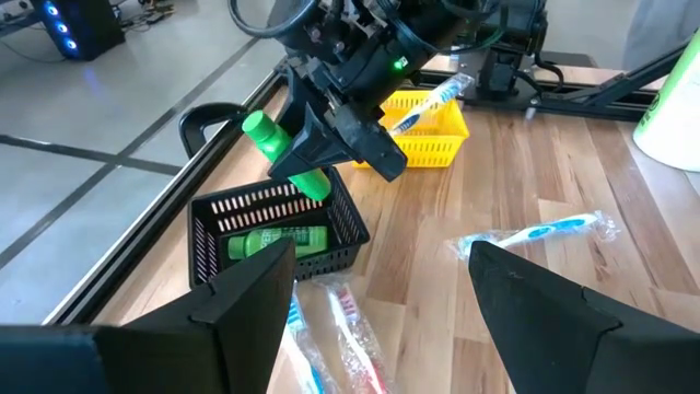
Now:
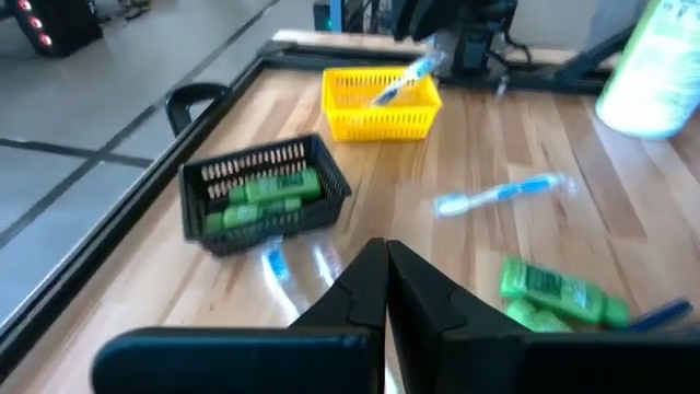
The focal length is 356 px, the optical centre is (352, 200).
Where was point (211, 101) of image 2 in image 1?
[226, 122]
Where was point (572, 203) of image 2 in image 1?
[611, 245]
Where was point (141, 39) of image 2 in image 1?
[162, 43]
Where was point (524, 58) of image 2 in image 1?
[555, 78]
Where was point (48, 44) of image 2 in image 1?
[73, 48]
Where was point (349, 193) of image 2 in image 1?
[366, 235]
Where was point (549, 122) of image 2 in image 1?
[582, 149]
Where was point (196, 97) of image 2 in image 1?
[210, 118]
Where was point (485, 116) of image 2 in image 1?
[512, 142]
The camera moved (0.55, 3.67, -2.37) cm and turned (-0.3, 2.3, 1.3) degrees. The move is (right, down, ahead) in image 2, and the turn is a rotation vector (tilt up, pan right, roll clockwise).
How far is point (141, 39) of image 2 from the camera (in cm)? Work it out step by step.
Match in image 1: (162, 43)
Lens distortion: small
Corrected for the turn = (162, 43) rotated by (0.3, -2.3, -1.3) degrees = (139, 42)
Disparity in y = 42 - 39 = 3 px, too small to triangulate
Depth by eye ~ 313.9 cm
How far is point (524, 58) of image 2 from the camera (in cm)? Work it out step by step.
Match in image 1: (555, 78)
Lens distortion: small
Corrected for the turn = (555, 78) rotated by (0.3, -2.3, -1.3) degrees = (534, 74)
Disparity in y = 74 - 58 = 16 px
Pixels from centre = 74 - 200 = -126 px
Depth = (focal length * move down - pixels from centre * move ahead) / disparity = (356 * 3.67 - (-126) * (-2.37)) / 16 = (1306.52 - 298.62) / 16 = 1007.9 / 16 = 63.0 cm
